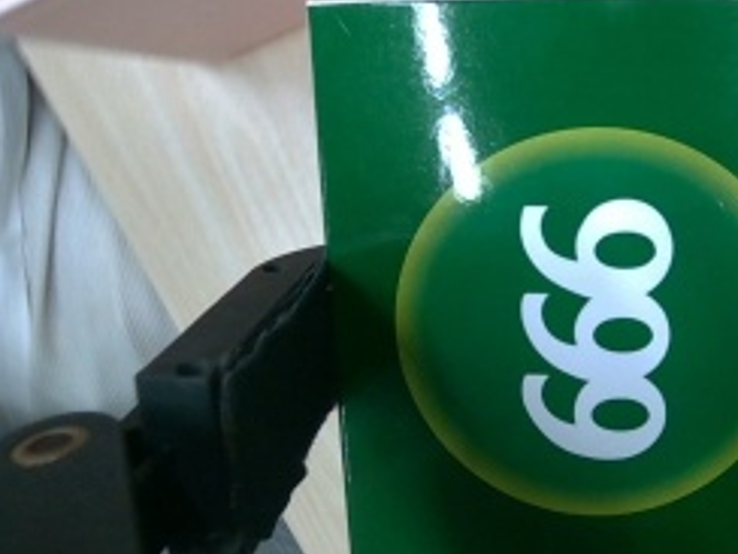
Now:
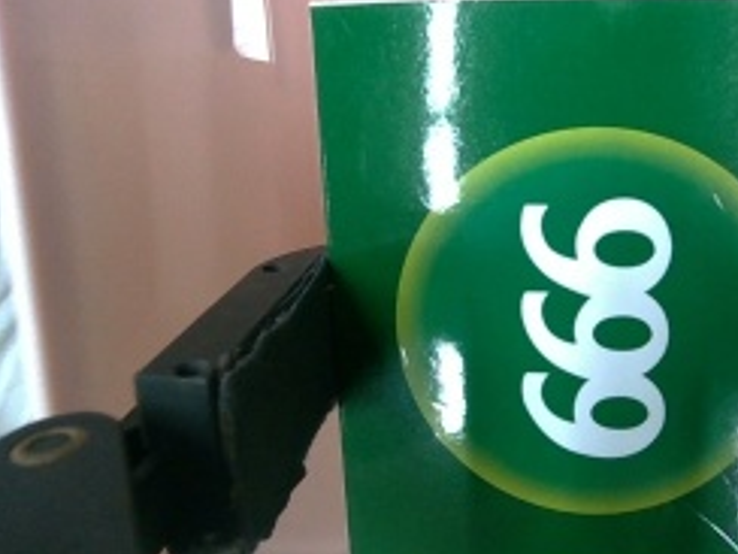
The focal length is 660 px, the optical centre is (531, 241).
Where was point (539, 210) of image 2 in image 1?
moved
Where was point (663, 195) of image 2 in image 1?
moved
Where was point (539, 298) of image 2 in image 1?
moved
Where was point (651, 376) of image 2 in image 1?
moved
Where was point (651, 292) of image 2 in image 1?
moved
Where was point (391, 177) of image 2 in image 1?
moved
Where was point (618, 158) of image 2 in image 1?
moved
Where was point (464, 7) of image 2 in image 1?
moved
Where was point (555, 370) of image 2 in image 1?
moved
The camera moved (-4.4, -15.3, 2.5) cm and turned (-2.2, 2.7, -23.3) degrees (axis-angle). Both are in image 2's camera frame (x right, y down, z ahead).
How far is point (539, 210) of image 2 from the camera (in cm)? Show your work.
In image 1: it moved, so can't triangulate
Depth by eye ≈ 8.4 cm
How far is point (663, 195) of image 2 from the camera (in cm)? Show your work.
In image 1: it moved, so can't triangulate
Depth by eye ≈ 8.2 cm
